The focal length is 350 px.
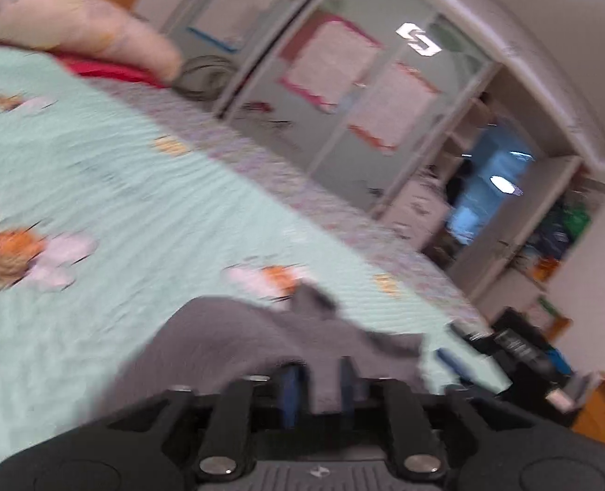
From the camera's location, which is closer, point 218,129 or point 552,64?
point 218,129

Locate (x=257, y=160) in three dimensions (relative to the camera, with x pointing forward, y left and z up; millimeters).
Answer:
(1152, 154, 292)

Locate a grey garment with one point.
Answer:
(241,341)

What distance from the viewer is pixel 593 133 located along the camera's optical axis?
6.913ft

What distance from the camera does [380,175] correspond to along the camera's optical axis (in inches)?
94.98

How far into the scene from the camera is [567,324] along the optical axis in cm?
182.1

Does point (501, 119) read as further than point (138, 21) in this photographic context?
Yes

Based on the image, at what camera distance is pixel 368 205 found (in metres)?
2.49

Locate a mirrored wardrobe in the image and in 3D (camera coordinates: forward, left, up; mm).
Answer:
(362, 86), at (2189, -397, 1106)

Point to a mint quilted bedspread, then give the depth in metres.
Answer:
(106, 165), 0.438 metres

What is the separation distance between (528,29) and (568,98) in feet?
2.15

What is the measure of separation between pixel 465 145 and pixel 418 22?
1076 millimetres

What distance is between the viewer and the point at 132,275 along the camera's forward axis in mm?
294

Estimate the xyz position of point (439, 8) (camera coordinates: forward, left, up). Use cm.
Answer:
(193.2, -94.6, 175.5)

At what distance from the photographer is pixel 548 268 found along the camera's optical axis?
227.7cm

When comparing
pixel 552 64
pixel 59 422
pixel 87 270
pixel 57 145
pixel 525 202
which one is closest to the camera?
pixel 59 422

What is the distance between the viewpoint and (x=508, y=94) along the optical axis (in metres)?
2.36

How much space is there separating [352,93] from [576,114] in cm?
191.9

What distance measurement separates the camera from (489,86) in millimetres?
2365

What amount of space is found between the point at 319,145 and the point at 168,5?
5.026 feet
